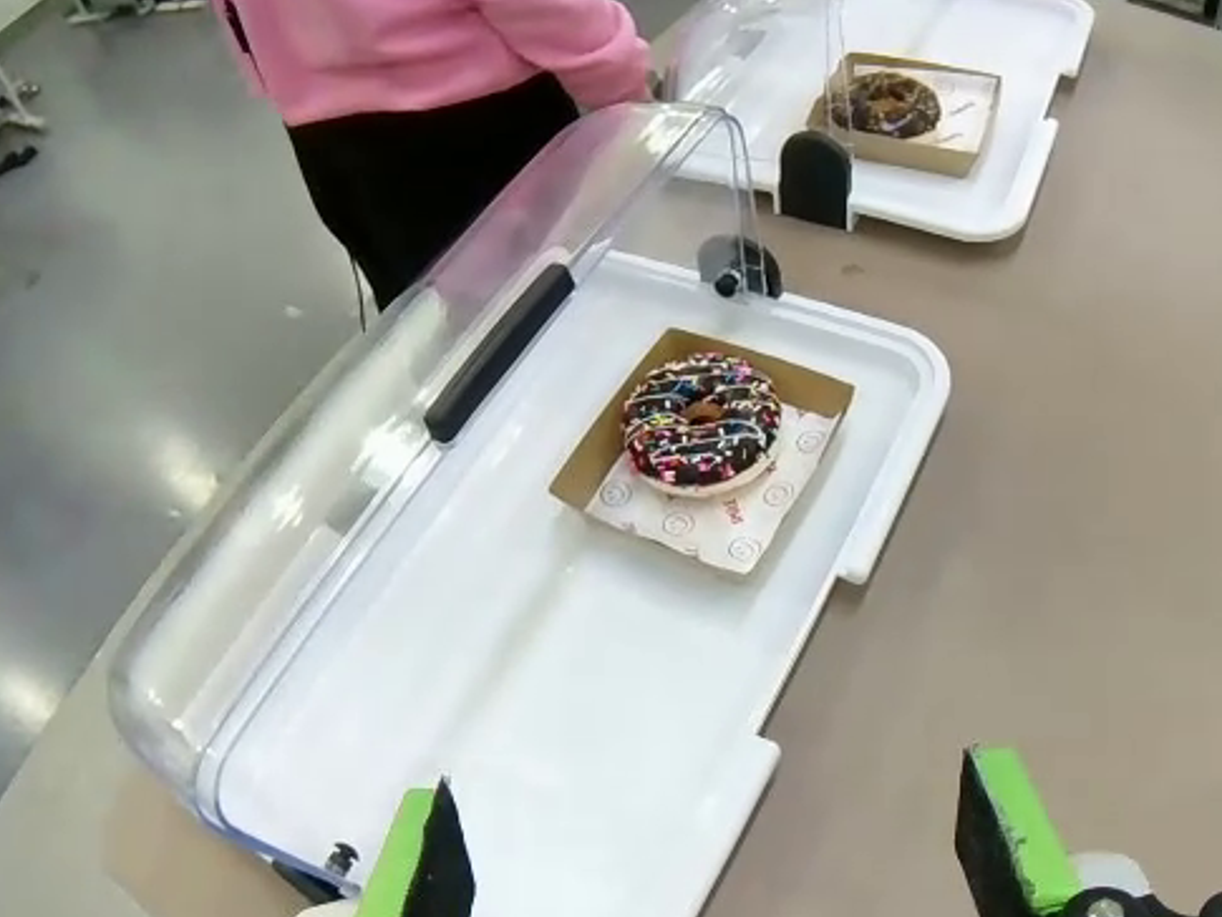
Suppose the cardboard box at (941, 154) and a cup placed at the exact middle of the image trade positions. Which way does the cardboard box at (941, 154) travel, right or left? left
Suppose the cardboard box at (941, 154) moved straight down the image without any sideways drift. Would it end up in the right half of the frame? yes
